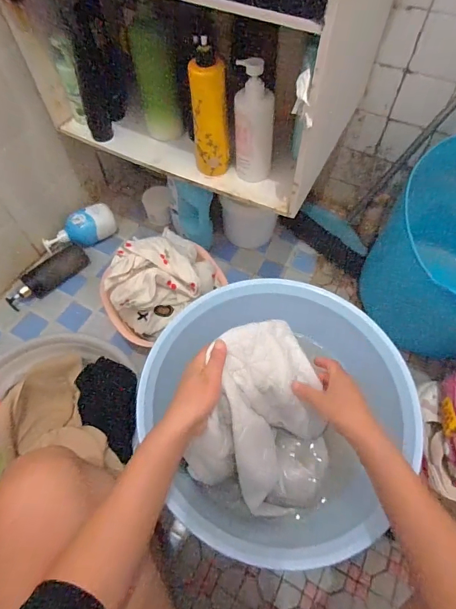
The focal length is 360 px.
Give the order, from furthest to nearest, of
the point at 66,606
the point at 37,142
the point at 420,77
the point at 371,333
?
the point at 37,142, the point at 420,77, the point at 371,333, the point at 66,606

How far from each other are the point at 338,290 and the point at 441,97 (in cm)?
50.5

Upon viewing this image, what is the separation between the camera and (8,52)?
745mm

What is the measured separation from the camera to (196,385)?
419 mm

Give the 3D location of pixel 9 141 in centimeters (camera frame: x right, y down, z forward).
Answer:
(-50.8, -38.2, 83.1)

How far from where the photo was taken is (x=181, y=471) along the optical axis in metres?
0.541

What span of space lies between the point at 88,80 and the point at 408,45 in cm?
67.1

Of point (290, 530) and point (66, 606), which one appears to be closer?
point (66, 606)

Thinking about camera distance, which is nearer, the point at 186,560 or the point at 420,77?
the point at 186,560

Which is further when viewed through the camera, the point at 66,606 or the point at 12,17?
the point at 12,17

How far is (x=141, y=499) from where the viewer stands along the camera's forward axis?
365 mm

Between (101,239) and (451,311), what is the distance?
35.94 inches

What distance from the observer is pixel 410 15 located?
2.298 feet

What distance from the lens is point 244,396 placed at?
1.560ft

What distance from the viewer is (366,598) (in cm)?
66.1

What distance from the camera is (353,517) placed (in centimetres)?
50.6

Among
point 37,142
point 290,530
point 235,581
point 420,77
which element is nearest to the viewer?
point 290,530

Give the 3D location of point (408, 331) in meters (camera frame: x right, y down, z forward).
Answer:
(0.435, 0.063, 0.865)

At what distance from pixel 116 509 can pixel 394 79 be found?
97.0 centimetres

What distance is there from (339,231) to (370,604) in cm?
82.0

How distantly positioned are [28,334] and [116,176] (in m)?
0.529

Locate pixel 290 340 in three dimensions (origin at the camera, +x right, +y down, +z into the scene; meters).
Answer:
(0.093, 0.052, 0.537)

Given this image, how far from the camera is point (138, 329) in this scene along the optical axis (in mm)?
823
